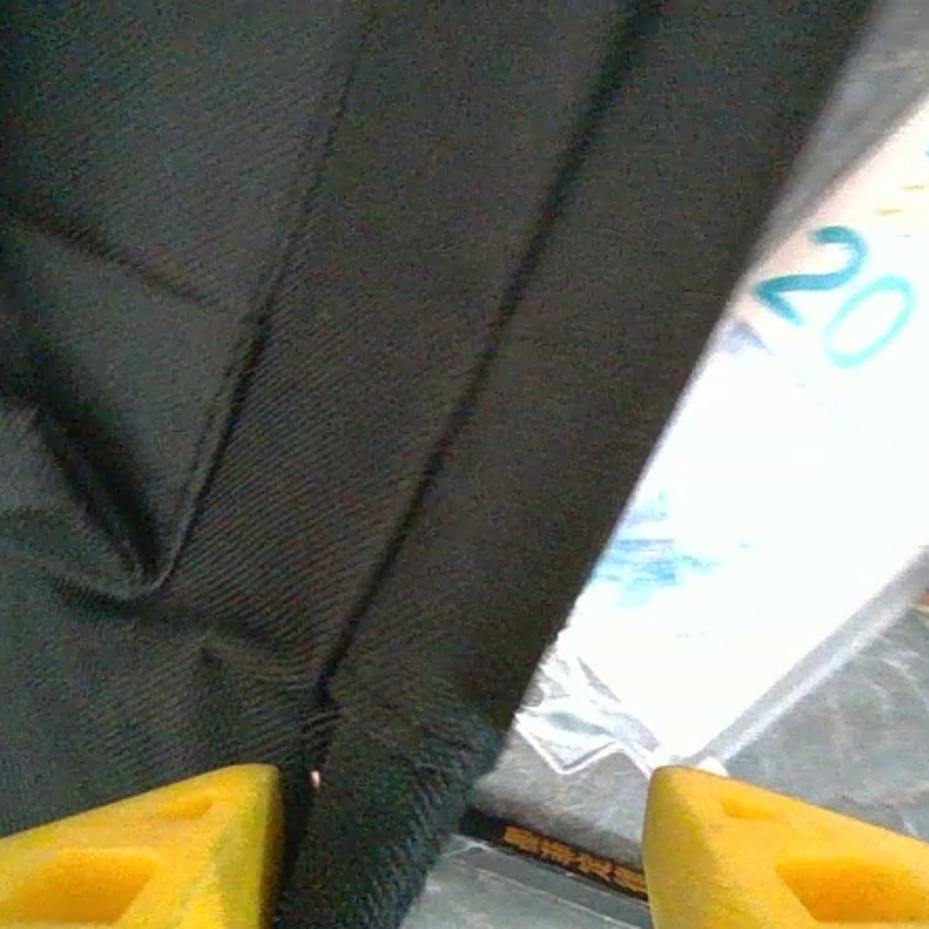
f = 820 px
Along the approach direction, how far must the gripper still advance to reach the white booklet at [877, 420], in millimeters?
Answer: About 108 millimeters, forward only.
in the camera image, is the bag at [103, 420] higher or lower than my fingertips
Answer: In the camera image, the bag at [103, 420] appears higher than the fingertips.
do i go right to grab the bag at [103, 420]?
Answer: nope
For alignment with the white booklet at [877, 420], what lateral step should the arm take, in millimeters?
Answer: That's 94 millimeters to the right.
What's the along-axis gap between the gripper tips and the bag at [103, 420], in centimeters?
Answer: Roughly 8.1 centimeters ahead of the tips.
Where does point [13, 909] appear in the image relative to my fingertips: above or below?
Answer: In the image, point [13, 909] is below the fingertips.
